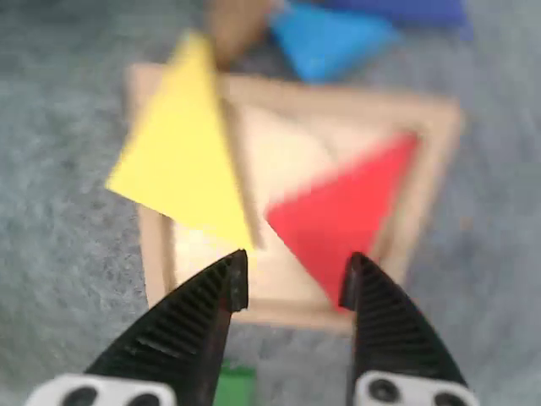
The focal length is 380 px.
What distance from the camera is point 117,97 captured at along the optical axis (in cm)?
15.4

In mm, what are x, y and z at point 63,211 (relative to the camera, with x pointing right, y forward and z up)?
(-96, 183, -6)

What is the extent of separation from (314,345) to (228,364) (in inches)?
2.14

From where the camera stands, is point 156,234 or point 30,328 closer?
point 156,234

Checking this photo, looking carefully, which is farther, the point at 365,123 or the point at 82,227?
the point at 82,227

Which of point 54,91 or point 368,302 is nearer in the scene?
point 368,302

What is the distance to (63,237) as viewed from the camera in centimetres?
19.1

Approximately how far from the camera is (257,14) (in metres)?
0.134

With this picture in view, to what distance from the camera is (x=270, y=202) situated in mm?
174

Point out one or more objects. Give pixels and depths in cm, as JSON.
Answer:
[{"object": "red triangle", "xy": [347, 212], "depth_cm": 17.3}]

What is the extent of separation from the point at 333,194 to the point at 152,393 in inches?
4.55

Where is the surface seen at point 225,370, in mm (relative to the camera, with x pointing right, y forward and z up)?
(-26, 238, -106)

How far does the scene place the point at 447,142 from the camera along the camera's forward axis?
0.156 meters

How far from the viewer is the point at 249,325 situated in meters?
0.218

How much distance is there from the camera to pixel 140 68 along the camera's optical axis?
146 mm

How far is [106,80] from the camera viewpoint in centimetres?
15.1

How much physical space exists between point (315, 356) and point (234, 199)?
12.1 cm

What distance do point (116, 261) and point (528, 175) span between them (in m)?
0.199
